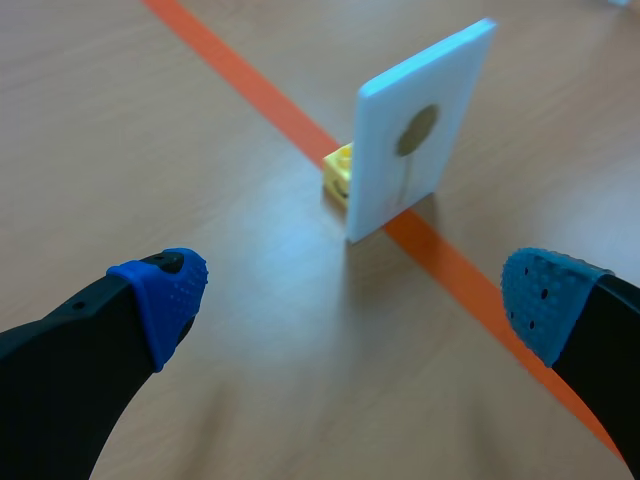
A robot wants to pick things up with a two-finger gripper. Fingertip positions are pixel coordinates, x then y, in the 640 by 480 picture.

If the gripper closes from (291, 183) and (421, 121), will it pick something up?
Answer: No

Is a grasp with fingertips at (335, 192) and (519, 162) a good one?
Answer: No

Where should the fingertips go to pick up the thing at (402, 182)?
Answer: [[330, 181], [480, 85]]

